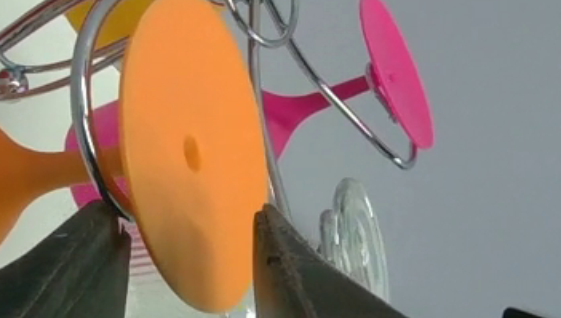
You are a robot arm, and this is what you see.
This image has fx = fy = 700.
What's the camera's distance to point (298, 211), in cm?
around 91.2cm
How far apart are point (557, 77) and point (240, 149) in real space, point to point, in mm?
around 542mm
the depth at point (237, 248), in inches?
around 6.7in
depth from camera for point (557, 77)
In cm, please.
around 65.1cm
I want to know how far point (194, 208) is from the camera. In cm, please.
around 15.4cm
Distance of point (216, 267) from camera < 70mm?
no
